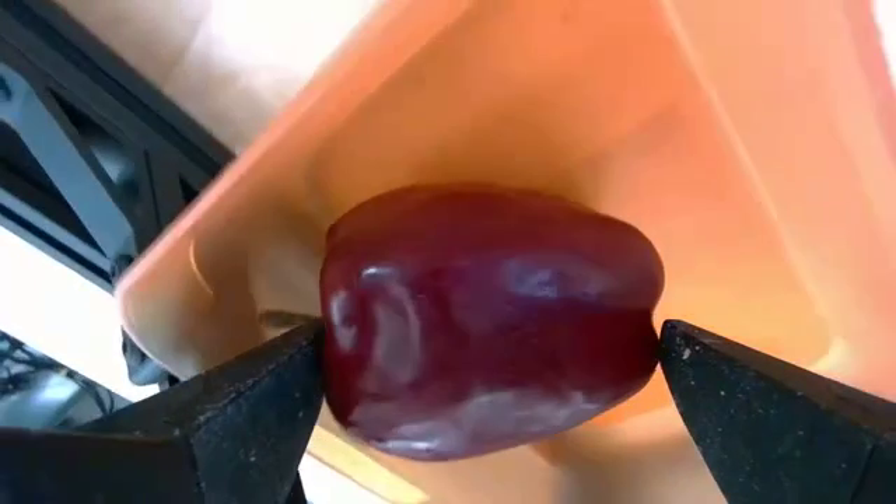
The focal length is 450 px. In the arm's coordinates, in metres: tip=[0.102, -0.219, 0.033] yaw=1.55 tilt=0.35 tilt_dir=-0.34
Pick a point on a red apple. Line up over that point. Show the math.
Red apple: at (490, 315)
Spot straight below the gripper: (494, 336)
Error right in the picture ≈ -0.001 m
Error up in the picture ≈ 0.016 m
Picture right, in the arm's axes = (cos(yaw), sin(yaw)) = (cos(1.55), sin(1.55)) = (0.021, 1.000)
Picture up, in the arm's axes = (-sin(yaw), cos(yaw)) = (-1.000, 0.021)
Move = error right × picture right + error up × picture up = -0.001 × (0.021, 1.000) + 0.016 × (-1.000, 0.021) = (-0.016, -0.001) m
Target = tip + move = (0.102, -0.219) + (-0.016, -0.001) = (0.086, -0.220) m
Length of the move = √((-0.016)² + (-0.001)²) = 0.016 m
Lined up already (within 0.02 m)? 0.016 < 0.02, so yes
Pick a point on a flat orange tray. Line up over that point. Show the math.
Flat orange tray: at (672, 128)
Spot straight below the gripper: (494, 336)
Error right in the picture ≈ 0.046 m
Error up in the picture ≈ 0.032 m
Picture right, in the arm's axes = (cos(yaw), sin(yaw)) = (cos(1.55), sin(1.55)) = (0.021, 1.000)
Picture up, in the arm's axes = (-sin(yaw), cos(yaw)) = (-1.000, 0.021)
Move = error right × picture right + error up × picture up = 0.046 × (0.021, 1.000) + 0.032 × (-1.000, 0.021) = (-0.031, 0.047) m
Target = tip + move = (0.102, -0.219) + (-0.031, 0.047) = (0.071, -0.172) m
Length of the move = √((-0.031)² + 0.047²) = 0.056 m
Lined up already (within 0.02 m)? 0.056 ≥ 0.02, so no
